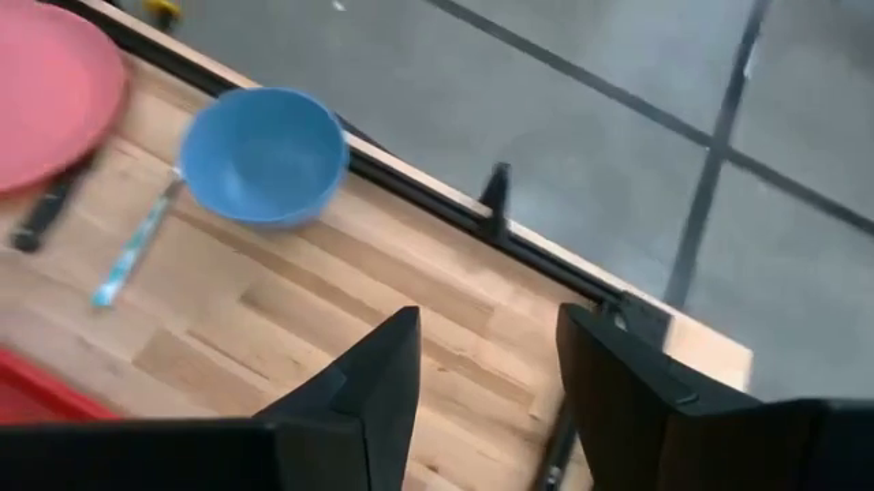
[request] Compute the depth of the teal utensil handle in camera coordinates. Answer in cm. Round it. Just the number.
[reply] 40
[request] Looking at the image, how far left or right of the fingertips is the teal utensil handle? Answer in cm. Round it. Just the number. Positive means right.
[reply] -32
